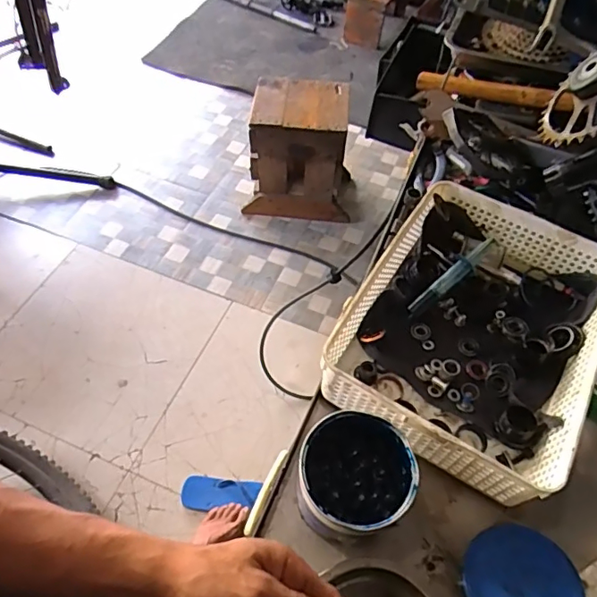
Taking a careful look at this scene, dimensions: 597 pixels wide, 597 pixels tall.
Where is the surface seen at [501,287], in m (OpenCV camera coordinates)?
(0.257, -0.014, 0.652)

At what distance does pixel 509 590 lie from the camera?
472 mm

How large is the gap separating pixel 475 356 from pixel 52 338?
4.539 feet

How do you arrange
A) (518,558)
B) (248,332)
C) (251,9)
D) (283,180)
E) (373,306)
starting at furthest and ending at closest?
1. (251,9)
2. (283,180)
3. (248,332)
4. (373,306)
5. (518,558)

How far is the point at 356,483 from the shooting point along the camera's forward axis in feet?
1.653

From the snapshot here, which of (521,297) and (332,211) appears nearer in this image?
(521,297)

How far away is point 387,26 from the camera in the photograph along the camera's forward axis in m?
2.452

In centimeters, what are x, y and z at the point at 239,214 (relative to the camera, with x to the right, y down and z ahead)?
(-21.5, -30.6, 189.4)

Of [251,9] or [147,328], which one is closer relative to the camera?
[147,328]

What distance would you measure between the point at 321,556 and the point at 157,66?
7.686 ft

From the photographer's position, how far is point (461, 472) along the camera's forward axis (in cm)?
50.4

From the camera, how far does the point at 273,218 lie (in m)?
1.877

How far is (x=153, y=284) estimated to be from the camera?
171.8 cm

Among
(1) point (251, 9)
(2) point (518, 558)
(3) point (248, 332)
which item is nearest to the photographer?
(2) point (518, 558)

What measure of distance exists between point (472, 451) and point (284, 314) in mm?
1152

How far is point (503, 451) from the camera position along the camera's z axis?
1.779 feet

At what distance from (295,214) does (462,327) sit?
4.274ft

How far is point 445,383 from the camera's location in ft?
1.885

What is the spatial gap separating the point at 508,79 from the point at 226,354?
1058 millimetres

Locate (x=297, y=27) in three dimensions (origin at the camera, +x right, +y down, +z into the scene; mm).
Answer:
(-7, -1343, 2557)

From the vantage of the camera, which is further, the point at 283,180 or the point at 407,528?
the point at 283,180

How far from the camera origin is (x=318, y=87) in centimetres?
162.4

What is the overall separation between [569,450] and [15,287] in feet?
5.584
